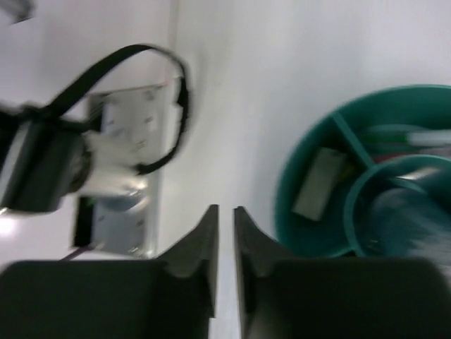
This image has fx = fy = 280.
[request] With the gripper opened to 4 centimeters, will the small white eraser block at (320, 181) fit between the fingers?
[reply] yes
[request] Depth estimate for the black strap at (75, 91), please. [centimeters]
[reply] Depth: 20.6 centimeters.
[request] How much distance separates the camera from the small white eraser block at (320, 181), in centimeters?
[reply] Somewhere near 20.7 centimeters.
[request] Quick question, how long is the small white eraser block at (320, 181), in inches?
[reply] I'd say 2.1 inches.
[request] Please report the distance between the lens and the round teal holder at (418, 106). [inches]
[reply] The camera is 6.5 inches from the round teal holder at (418, 106).
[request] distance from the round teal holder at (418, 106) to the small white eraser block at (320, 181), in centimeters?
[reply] Approximately 7.8 centimeters.
